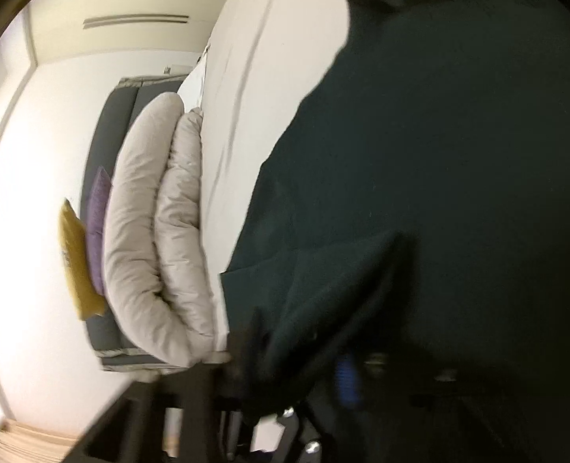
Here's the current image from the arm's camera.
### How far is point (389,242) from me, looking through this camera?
10.2 centimeters

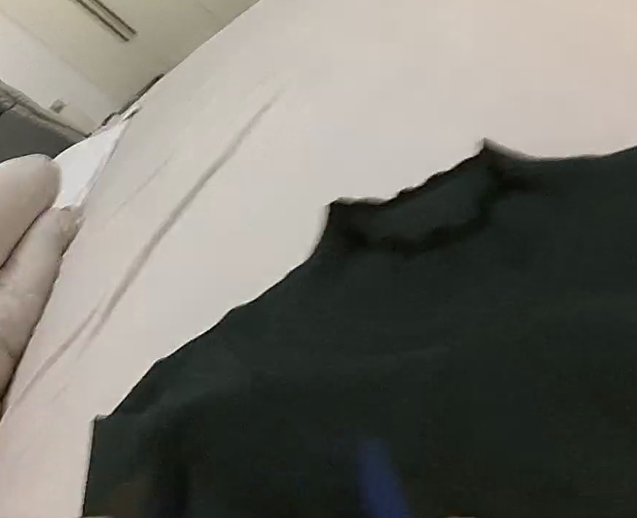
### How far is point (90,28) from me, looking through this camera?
186.3 centimeters

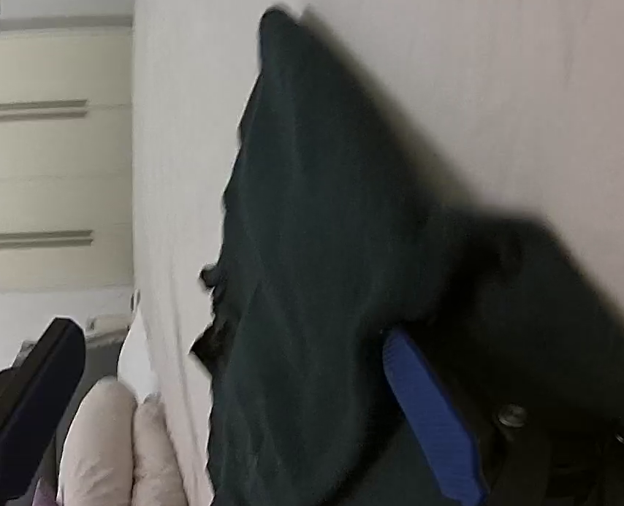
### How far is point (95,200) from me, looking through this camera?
221.8 centimeters

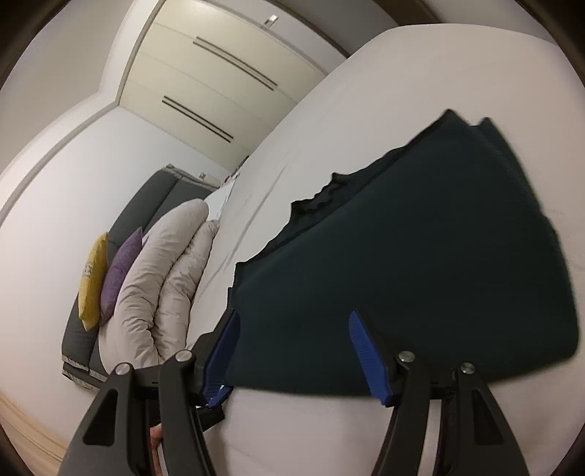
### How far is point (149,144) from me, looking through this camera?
186.0 centimeters

